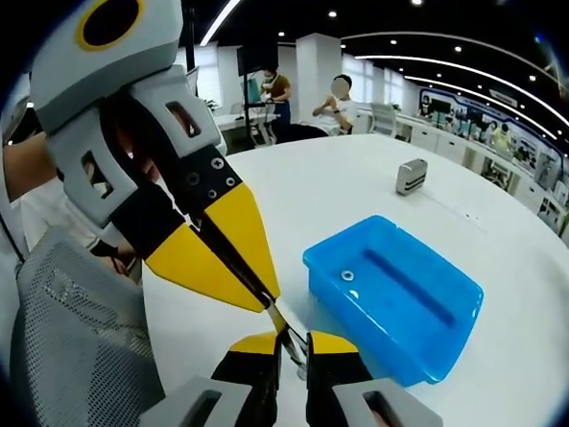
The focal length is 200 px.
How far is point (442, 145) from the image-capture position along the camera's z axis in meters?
1.703

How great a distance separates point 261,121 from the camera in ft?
6.449

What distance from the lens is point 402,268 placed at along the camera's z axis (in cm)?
20.8

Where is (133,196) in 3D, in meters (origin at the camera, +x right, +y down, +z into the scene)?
(-0.053, -0.007, 0.057)

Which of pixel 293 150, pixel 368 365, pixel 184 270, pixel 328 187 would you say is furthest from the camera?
pixel 293 150

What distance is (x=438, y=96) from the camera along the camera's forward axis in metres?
3.553

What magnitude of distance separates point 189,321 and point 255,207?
0.182 m

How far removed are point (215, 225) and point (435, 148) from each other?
8.500ft

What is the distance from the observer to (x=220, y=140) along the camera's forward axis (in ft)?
0.264

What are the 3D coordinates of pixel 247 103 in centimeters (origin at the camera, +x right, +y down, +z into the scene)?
(-33.9, -99.3, 161.0)

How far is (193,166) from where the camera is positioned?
0.234ft

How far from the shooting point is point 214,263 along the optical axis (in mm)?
66

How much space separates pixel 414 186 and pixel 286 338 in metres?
0.434

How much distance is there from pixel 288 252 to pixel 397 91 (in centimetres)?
592.8

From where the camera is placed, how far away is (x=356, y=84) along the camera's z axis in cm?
385.6

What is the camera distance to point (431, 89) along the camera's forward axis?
3.655 metres

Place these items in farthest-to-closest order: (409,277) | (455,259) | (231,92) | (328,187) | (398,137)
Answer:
(231,92) → (398,137) → (328,187) → (455,259) → (409,277)

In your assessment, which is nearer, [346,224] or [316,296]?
[316,296]

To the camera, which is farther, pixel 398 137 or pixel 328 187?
pixel 398 137

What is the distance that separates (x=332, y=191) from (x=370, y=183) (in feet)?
0.355

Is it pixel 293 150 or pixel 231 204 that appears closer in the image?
pixel 231 204

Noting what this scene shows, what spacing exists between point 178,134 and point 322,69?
3.957m

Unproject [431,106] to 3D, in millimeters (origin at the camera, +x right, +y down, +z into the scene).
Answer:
(2982, -2342, 2964)
